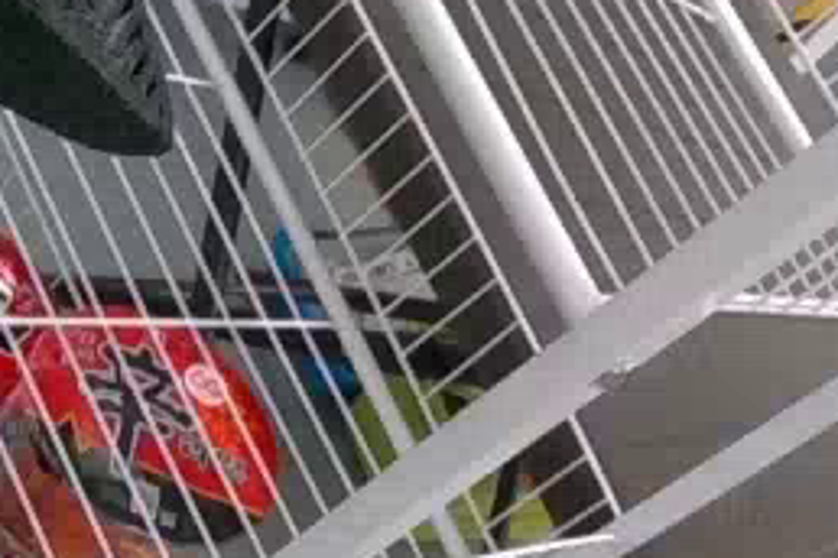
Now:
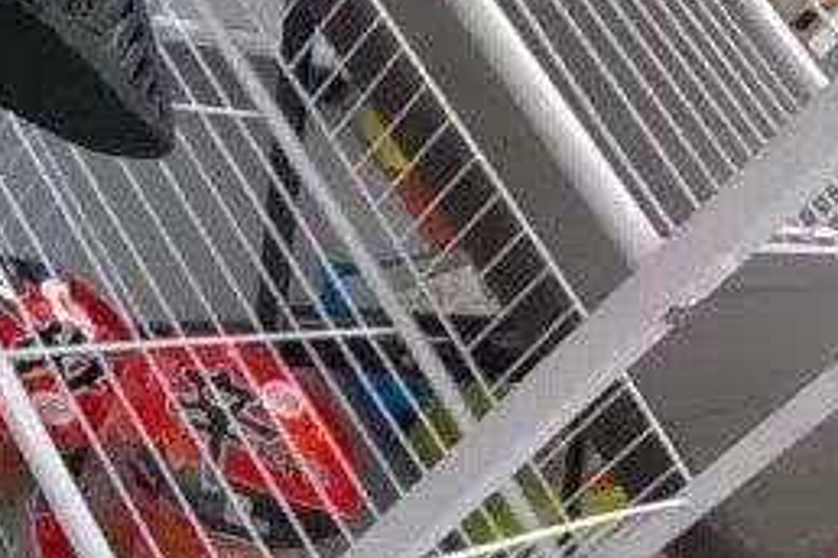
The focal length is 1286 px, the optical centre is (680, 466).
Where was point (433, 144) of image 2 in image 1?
[391, 134]
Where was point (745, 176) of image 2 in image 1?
[704, 242]
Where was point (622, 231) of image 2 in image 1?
[562, 287]
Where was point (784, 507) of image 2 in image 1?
[714, 548]
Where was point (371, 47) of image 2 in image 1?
[335, 26]
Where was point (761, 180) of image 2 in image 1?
[721, 248]
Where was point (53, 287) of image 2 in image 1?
out of view
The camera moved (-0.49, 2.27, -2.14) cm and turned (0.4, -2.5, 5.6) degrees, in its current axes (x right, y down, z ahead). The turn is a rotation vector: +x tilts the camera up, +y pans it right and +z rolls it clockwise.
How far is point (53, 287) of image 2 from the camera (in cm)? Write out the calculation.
Match in image 1: out of view, so can't triangulate
Depth ≈ 79.3 cm
